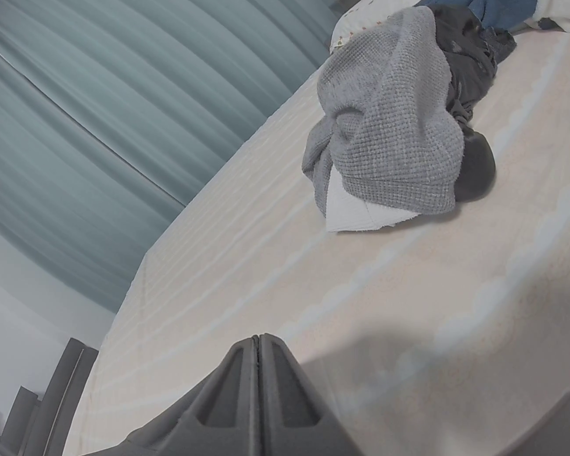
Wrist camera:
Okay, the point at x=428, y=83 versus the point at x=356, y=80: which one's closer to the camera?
The point at x=428, y=83.
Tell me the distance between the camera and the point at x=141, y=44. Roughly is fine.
Approx. 87 centimeters.
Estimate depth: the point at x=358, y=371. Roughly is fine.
Approx. 14 centimeters.
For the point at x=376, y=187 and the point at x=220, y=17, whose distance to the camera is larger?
The point at x=220, y=17.
